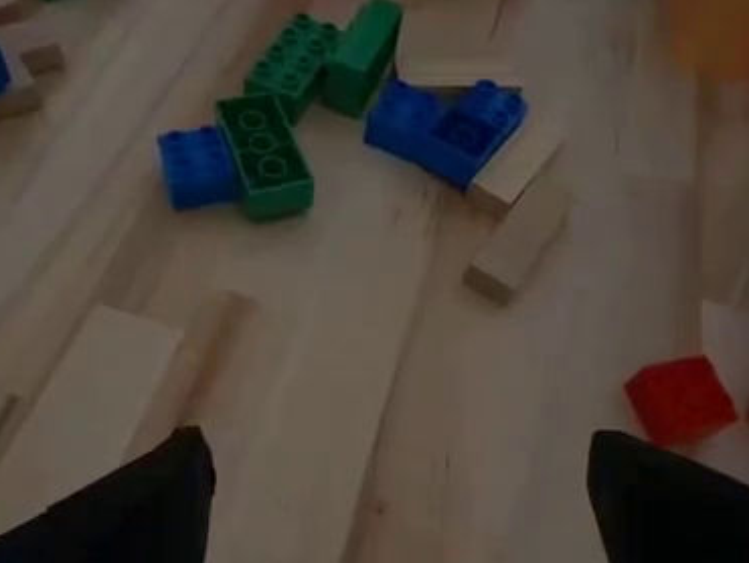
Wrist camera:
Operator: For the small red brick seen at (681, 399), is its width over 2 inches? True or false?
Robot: False
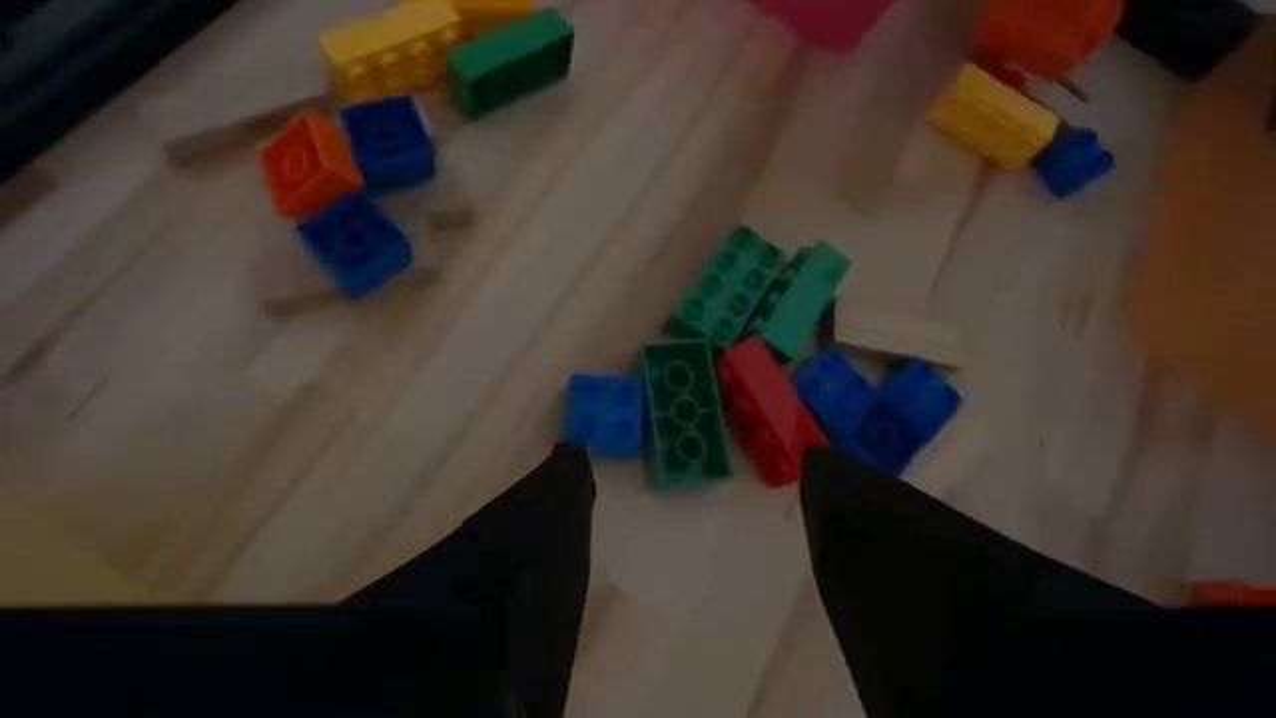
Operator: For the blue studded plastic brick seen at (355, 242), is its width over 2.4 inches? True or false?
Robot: False
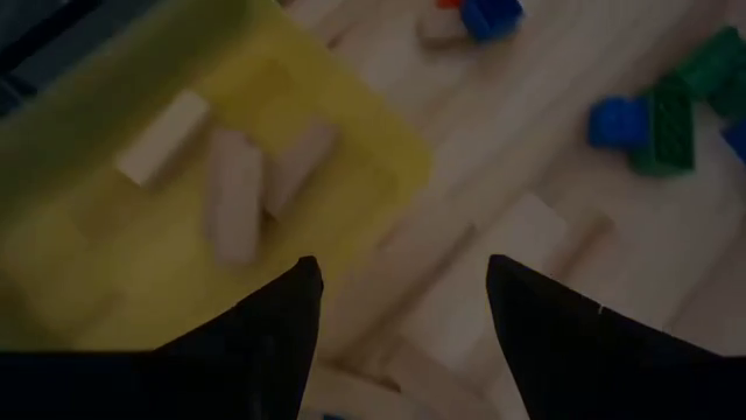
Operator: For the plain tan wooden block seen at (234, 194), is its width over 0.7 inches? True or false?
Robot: True
